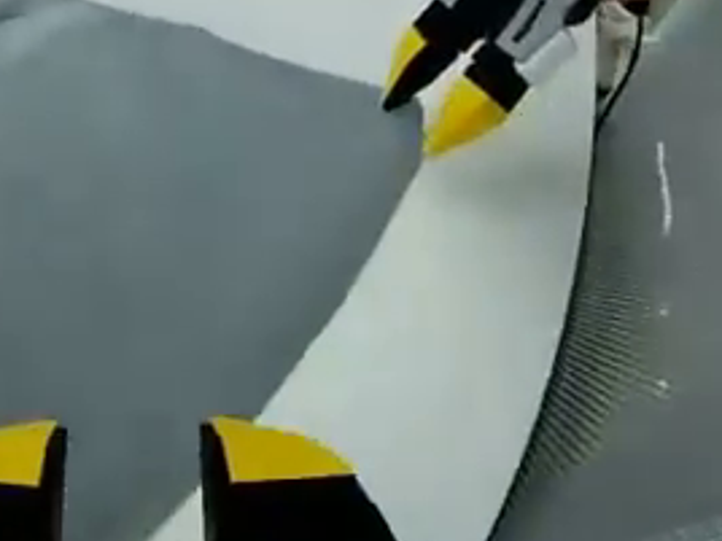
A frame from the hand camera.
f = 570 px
Looking at this photo, is point (507, 458) or point (550, 243) farther from where the picture was taken?
Options: point (550, 243) | point (507, 458)
Answer:
point (550, 243)
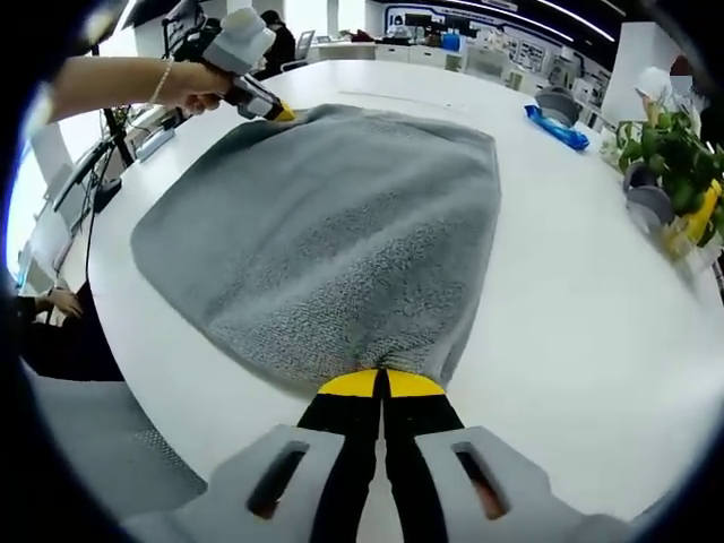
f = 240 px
Looking at this photo, is point (246, 256) or point (322, 67) farther from where the picture was taken?
Options: point (246, 256) | point (322, 67)
Answer:
point (322, 67)
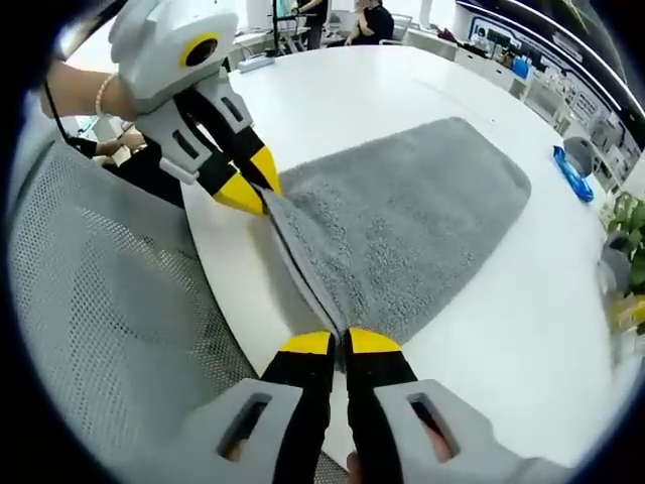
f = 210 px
Looking at this photo, is point (254, 245) or point (387, 316) farther from where the picture was taken?
Options: point (254, 245) | point (387, 316)
Answer:
point (254, 245)
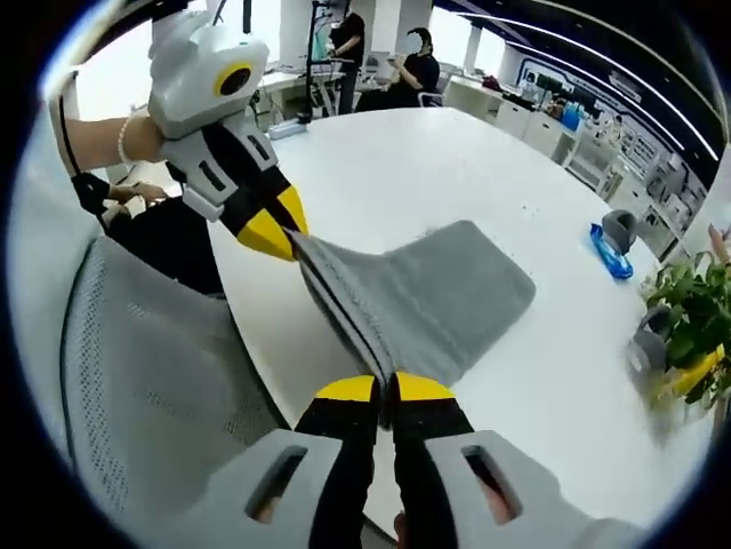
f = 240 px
Looking at this photo, is point (585, 243) or point (273, 245) farther from where the picture was taken?
Options: point (273, 245) | point (585, 243)
Answer:
point (585, 243)
